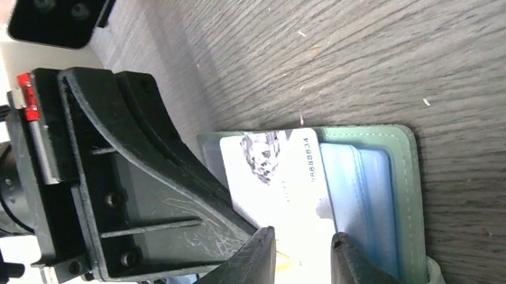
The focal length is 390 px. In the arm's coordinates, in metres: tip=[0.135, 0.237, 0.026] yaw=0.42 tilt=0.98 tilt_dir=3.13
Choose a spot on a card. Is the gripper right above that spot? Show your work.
Card: pixel (280, 179)
Where the gripper would land: (322, 231)
Error right in the picture ≈ -0.026 m
Error up in the picture ≈ 0.013 m
Picture right, in the arm's axes = (cos(yaw), sin(yaw)) = (cos(0.42), sin(0.42)) = (0.913, 0.408)
Picture up, in the arm's axes = (-sin(yaw), cos(yaw)) = (-0.408, 0.913)
Move = error right * picture right + error up * picture up = -0.026 * (0.913, 0.408) + 0.013 * (-0.408, 0.913) = (-0.029, 0.001) m
New position = tip + move = (0.135, 0.237) + (-0.029, 0.001) = (0.106, 0.238) m
Distance to move = sqrt((-0.029)^2 + 0.001^2) = 0.029 m
Lined up (within 0.02 m)? 0.029 >= 0.02, so no
